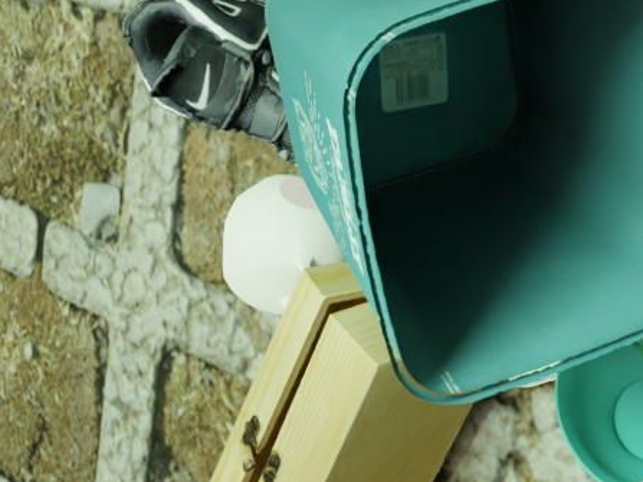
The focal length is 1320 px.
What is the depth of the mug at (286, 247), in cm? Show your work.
Edges: (235, 198), (293, 294)
Real span: about 7.4 cm
Span in pixels = sqrt((293 - 235)^2 + (294 - 198)^2) = 112 px
Depth = focal length * real span / span in pixels = 1320 * 7.4 / 112 = 87.2 cm
